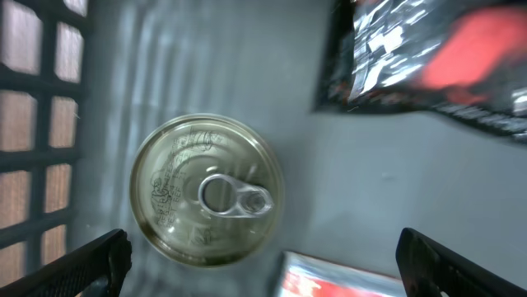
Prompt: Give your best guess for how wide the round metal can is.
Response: approximately 9.6 cm

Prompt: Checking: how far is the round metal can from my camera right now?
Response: approximately 16.3 cm

